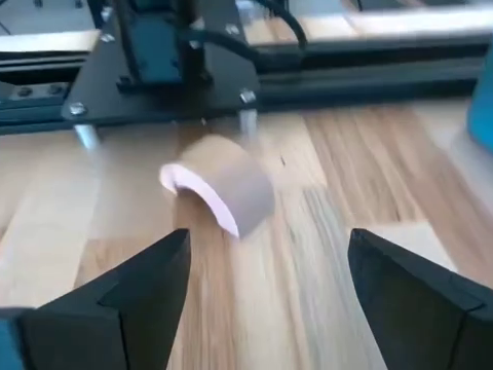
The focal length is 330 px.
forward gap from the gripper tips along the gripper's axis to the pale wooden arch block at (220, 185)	6.3 cm
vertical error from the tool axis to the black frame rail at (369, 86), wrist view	3.9 cm up
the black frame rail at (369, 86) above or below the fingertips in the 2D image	above
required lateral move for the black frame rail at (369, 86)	right
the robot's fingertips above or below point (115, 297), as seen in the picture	above
